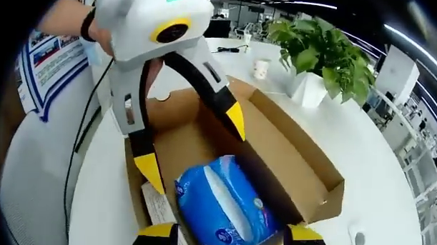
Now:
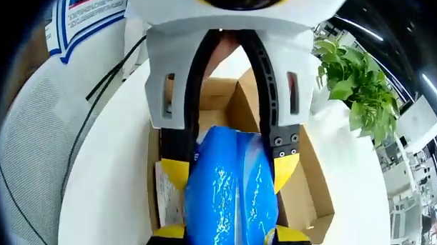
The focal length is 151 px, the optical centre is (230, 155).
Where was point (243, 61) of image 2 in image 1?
hidden
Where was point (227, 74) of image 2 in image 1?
hidden
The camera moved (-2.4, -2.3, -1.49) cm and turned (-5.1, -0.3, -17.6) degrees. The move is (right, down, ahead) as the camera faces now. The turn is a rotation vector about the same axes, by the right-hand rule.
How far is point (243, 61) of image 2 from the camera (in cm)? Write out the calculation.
In image 1: hidden, so can't triangulate
Depth by eye ≈ 50.6 cm
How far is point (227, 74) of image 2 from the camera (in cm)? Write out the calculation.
In image 1: hidden, so can't triangulate
Depth by eye ≈ 42.6 cm
